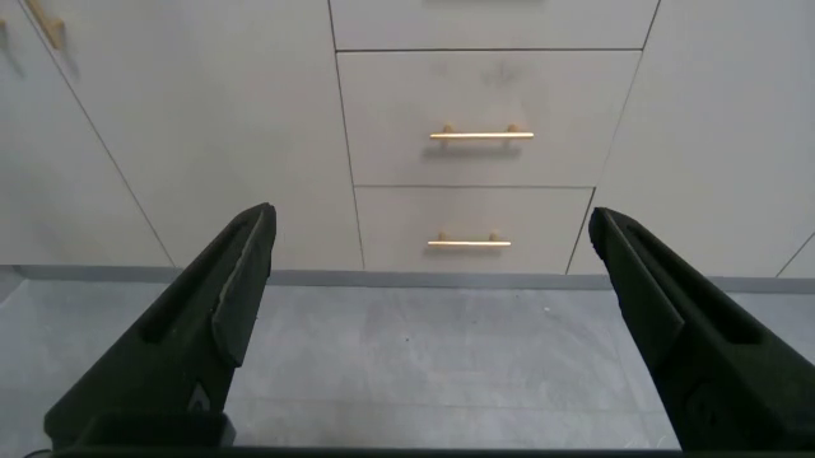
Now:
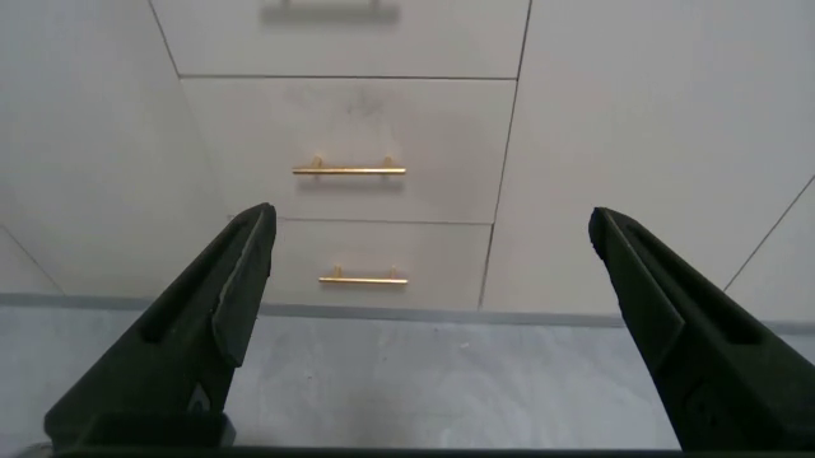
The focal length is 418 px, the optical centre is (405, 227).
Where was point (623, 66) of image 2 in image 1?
[738, 36]
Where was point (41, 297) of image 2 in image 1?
[149, 270]
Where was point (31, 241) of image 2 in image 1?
[157, 212]
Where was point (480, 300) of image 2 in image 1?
[569, 264]
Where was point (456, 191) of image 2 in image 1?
[567, 156]
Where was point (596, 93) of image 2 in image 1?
[710, 61]
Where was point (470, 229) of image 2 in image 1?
[573, 193]
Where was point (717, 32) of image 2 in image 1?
out of view
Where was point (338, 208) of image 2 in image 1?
[456, 173]
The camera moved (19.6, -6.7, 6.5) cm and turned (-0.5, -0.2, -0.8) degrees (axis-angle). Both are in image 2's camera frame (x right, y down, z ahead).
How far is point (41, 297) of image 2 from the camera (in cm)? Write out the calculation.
Match in image 1: (149, 270)
Lens distortion: small
Corrected for the turn = (149, 270) rotated by (0.5, 0.2, 0.8) degrees = (151, 263)
Shift in x = 151 − 41 = 110 px
Pixels from centre = 151 − 405 = -254 px
Depth = (focal length × move right − pixels from centre × move ahead) / shift = (418 × 19.6 − (-254) × 6.5) / 110 = (8192.8 − (-1651)) / 110 = 9843.8 / 110 = 89.5 cm
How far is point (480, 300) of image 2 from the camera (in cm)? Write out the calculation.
Match in image 1: (569, 264)
Lens distortion: small
Corrected for the turn = (569, 264) rotated by (0.5, 0.2, 0.8) degrees = (570, 263)
Shift in x = 570 − 480 = 90 px
Pixels from centre = 570 − 405 = 165 px
Depth = (focal length × move right − pixels from centre × move ahead) / shift = (418 × 19.6 − 165 × 6.5) / 90 = (8192.8 − 1072.5) / 90 = 7120.3 / 90 = 79.1 cm
